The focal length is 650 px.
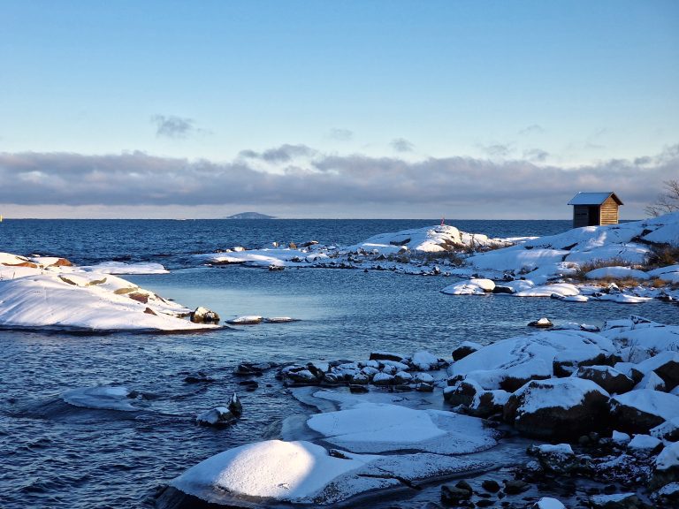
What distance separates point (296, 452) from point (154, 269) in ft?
142

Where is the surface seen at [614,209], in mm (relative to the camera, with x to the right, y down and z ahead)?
(26053, -4224, 61656)

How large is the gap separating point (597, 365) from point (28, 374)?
13.5 metres

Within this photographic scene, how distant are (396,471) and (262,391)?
18.7ft

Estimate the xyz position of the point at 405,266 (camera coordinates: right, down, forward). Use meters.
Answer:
(5.50, 1.00, 54.41)

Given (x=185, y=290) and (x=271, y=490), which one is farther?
(x=185, y=290)

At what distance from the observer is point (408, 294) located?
36.2m

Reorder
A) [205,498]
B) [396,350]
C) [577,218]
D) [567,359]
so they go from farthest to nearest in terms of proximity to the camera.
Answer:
[577,218] > [396,350] > [567,359] > [205,498]

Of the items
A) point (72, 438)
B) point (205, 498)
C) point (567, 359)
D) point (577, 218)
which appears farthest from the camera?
point (577, 218)

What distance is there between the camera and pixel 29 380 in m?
15.4

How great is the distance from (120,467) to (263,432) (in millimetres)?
2684

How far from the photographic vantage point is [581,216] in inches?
2392

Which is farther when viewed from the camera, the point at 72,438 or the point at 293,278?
the point at 293,278

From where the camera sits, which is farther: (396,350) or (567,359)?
(396,350)

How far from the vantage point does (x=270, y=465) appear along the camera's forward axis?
29.9ft

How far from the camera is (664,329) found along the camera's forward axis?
691 inches

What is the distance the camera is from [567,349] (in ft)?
51.0

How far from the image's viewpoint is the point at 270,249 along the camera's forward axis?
6862 centimetres

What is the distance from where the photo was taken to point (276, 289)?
38.4m

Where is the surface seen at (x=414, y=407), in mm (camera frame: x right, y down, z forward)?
(1587, 3258, 13844)

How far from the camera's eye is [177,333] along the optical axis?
22.4 m

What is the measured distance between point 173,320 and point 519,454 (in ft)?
50.3

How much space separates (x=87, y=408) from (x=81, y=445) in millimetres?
2161
